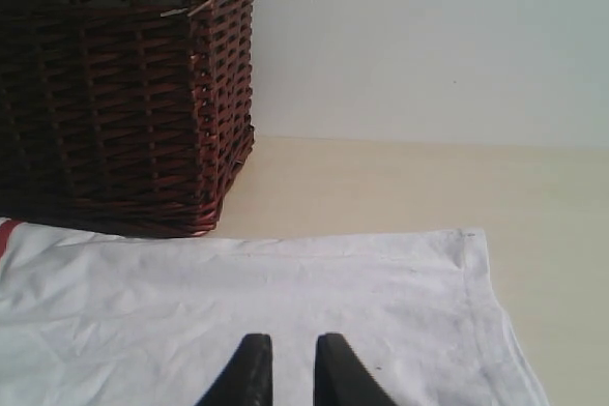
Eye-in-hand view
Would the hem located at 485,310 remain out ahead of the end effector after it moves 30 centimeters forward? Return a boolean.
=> False
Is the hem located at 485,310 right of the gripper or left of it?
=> Right!
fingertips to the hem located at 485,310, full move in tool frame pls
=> Right by 15.0 centimeters, down by 12.2 centimeters, forward by 24.0 centimeters
